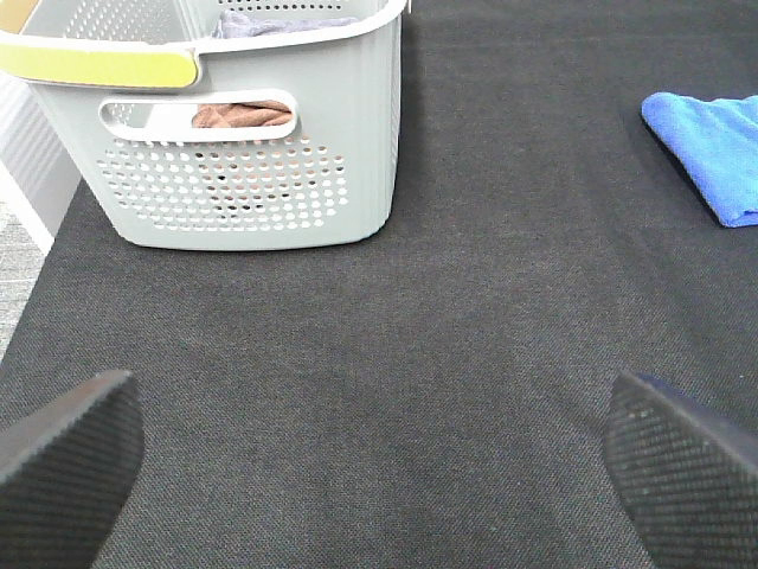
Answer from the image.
the towel located at column 712, row 136 distance from lens: 0.461 m
the towel located at column 712, row 136 side relative to gripper (left/right): right
